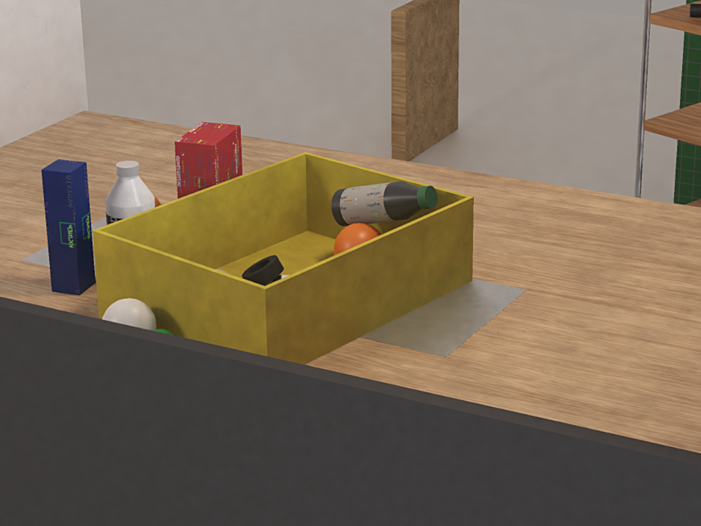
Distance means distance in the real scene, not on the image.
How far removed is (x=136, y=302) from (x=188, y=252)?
22.3cm

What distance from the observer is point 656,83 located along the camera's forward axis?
576.4cm

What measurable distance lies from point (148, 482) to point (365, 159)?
1.18m

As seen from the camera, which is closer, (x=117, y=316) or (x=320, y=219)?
(x=117, y=316)

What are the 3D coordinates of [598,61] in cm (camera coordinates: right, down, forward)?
(88.6, -71.9, 603.2)

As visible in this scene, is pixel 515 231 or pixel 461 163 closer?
pixel 515 231

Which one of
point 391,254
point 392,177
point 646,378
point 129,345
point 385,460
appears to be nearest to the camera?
point 385,460

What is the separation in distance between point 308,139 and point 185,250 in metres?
3.01

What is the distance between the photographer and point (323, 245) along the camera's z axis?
7.846ft

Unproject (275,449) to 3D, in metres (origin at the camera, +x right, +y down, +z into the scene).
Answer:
(-0.069, 0.173, 1.562)

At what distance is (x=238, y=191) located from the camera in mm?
2311

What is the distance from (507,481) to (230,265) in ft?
3.09

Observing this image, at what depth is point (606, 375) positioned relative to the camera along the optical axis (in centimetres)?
199.8

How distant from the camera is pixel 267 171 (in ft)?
7.70

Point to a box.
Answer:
[69,226]

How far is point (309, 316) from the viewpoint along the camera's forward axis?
79.58 inches

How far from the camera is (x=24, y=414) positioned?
5.594 ft

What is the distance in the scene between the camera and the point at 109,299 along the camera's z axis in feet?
7.05
